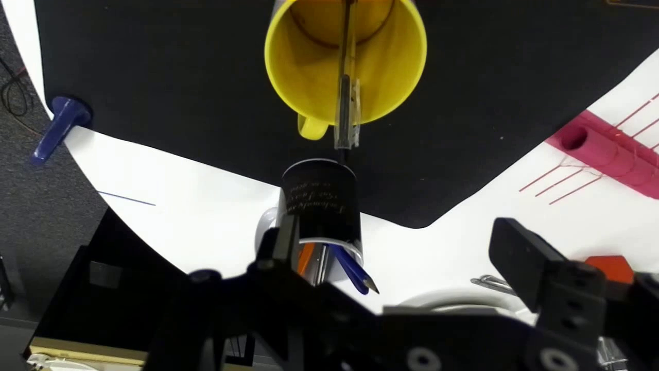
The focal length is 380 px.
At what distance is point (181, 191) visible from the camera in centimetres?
43.5

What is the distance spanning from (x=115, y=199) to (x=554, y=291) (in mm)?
471

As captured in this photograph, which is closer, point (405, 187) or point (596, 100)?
point (596, 100)

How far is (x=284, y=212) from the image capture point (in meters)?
0.353

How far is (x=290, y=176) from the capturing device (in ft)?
1.256

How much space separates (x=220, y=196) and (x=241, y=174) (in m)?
0.053

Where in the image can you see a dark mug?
(324, 206)

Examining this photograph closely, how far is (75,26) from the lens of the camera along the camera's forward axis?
0.277m

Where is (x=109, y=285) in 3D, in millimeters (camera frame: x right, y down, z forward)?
(-732, 328, 1241)

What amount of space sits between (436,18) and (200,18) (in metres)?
0.173

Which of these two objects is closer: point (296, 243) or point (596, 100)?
point (296, 243)

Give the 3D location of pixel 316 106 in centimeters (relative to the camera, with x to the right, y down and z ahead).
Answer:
(-0.7, -4.6, 21.6)

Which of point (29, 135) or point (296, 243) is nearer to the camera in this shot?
point (296, 243)

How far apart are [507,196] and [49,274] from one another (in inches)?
99.94

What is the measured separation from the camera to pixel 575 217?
1.548 feet

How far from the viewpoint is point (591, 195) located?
0.437 m

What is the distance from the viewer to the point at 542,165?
0.397 metres

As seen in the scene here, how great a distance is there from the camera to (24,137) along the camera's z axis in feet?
4.514
